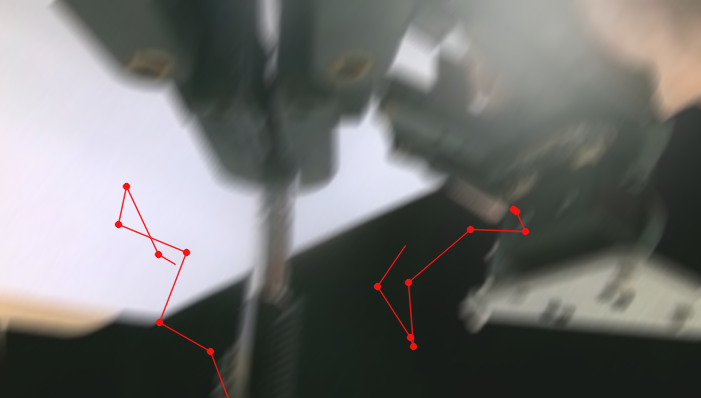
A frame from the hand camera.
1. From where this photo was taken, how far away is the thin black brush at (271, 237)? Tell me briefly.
About 8.6 cm.
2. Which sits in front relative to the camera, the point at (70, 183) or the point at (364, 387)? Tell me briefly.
The closer one is the point at (70, 183).
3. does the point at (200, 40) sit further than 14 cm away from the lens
no
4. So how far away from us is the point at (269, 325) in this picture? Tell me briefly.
Roughly 7.7 cm from the viewpoint.
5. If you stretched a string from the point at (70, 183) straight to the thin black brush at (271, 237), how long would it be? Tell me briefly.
~28.1 cm
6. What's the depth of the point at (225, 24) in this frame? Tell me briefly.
Maybe 7.6 cm.
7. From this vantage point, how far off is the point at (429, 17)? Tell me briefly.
Approximately 14.6 cm.
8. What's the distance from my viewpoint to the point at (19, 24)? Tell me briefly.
It's 21.1 cm away.
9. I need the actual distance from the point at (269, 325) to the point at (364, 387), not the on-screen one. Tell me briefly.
Around 79.2 cm, point to point.
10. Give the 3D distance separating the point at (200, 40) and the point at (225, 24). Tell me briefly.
They're about 0.5 cm apart.
